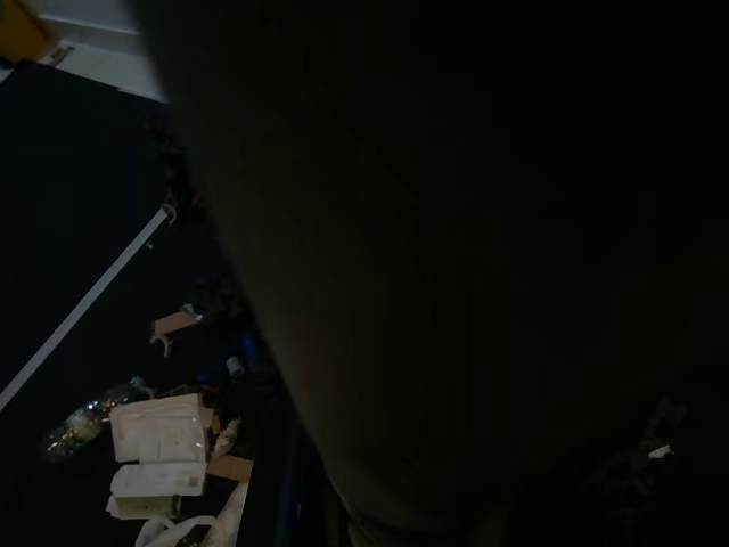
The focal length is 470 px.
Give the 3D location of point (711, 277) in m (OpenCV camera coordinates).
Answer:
(0.032, 0.001, 0.041)

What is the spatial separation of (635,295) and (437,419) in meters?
0.023

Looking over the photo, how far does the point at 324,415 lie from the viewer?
0.055 meters

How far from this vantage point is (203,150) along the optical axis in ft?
0.136

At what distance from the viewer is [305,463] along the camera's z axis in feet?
0.209

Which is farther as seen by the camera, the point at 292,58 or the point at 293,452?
the point at 293,452

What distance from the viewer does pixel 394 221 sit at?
0.132 feet

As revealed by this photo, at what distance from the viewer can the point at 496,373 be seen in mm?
46

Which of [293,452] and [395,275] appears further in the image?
[293,452]

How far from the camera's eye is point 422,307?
1.70 inches

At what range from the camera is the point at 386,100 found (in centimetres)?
3.7

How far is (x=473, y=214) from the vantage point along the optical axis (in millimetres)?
39

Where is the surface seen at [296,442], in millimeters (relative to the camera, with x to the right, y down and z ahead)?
(-10, 25, 66)

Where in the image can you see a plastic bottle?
(85, 421)
